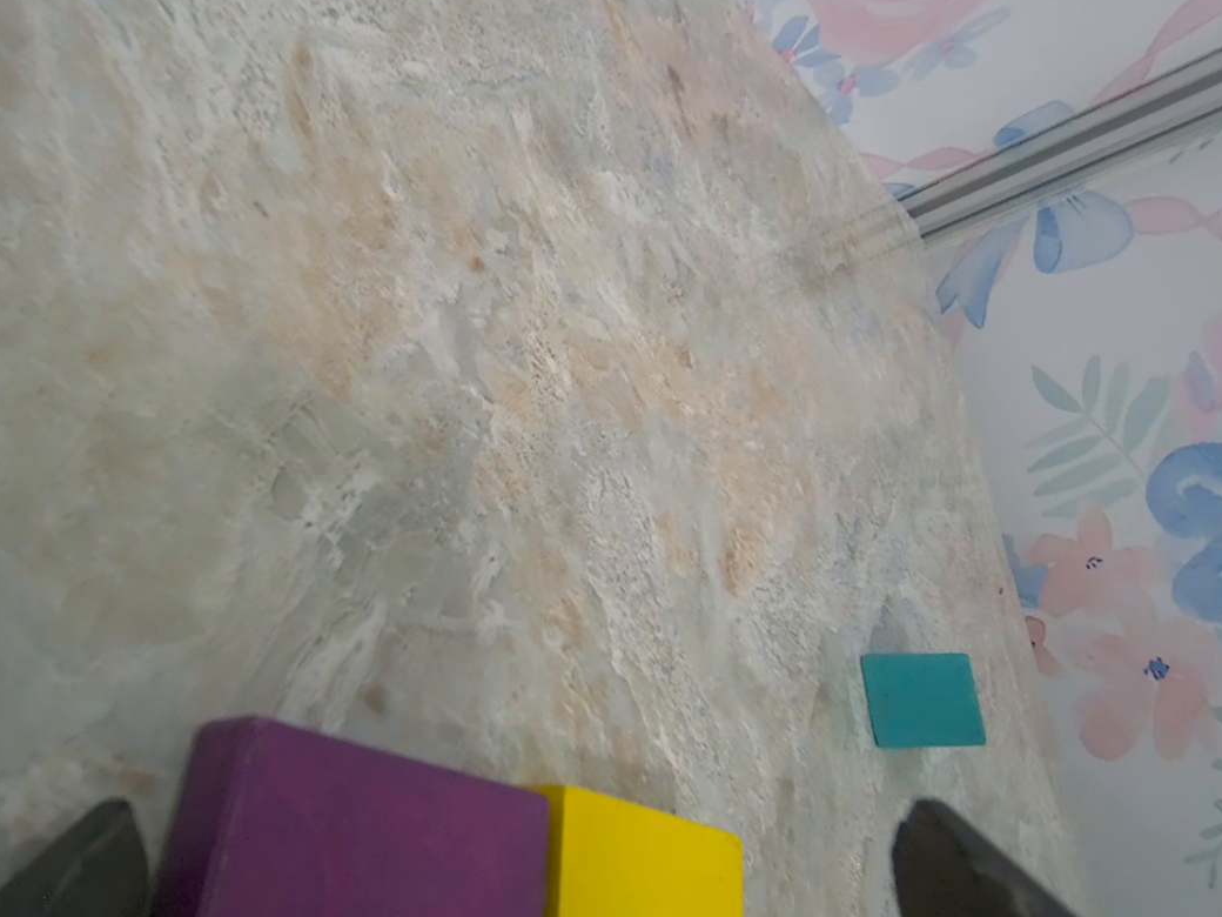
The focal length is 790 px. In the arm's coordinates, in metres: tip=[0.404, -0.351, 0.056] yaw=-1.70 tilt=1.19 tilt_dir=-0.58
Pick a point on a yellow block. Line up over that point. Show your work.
Yellow block: at (638, 898)
Where the gripper would land: (382, 835)
Offset right in the picture ≈ 0.061 m
Offset up in the picture ≈ -0.008 m
Picture right, in the arm's axes = (cos(yaw), sin(yaw)) = (cos(-1.70), sin(-1.70)) = (-0.129, -0.992)
Picture up, in the arm's axes = (-sin(yaw), cos(yaw)) = (0.992, -0.129)
Move = offset right × picture right + offset up × picture up = 0.061 × (-0.129, -0.992) + (-0.008) × (0.992, -0.129) = (-0.016, -0.059) m
Target = tip + move = (0.404, -0.351) + (-0.016, -0.059) = (0.388, -0.410) m
Distance to move = √((-0.016)² + (-0.059)²) = 0.061 m
Lined up before the move (within 0.02 m)? 0.061 ≥ 0.02, so no
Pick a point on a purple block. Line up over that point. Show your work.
Purple block: at (354, 869)
Where the gripper would land: (382, 835)
Offset right in the picture ≈ -0.005 m
Offset up in the picture ≈ -0.004 m
Picture right, in the arm's axes = (cos(yaw), sin(yaw)) = (cos(-1.70), sin(-1.70)) = (-0.129, -0.992)
Picture up, in the arm's axes = (-sin(yaw), cos(yaw)) = (0.992, -0.129)
Move = offset right × picture right + offset up × picture up = -0.005 × (-0.129, -0.992) + (-0.004) × (0.992, -0.129) = (-0.003, 0.005) m
Target = tip + move = (0.404, -0.351) + (-0.003, 0.005) = (0.401, -0.346) m
Distance to move = √((-0.003)² + 0.005²) = 0.006 m
Lined up before the move (within 0.02 m)? 0.006 < 0.02, so yes
